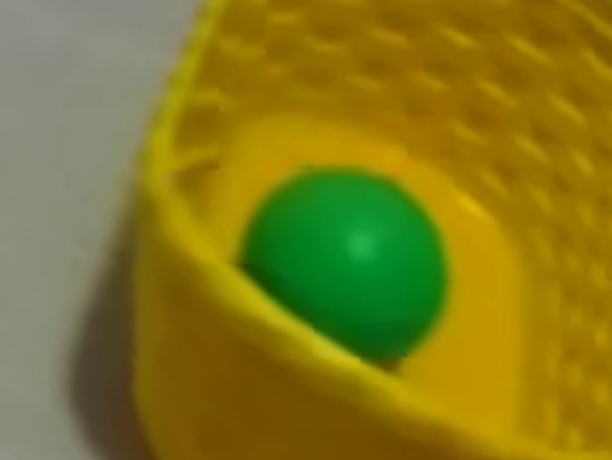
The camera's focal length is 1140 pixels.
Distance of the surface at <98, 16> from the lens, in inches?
around 16.7 inches

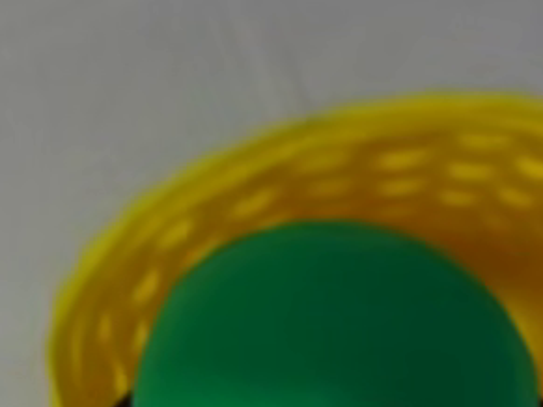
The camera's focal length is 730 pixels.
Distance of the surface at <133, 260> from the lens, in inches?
around 8.2 inches

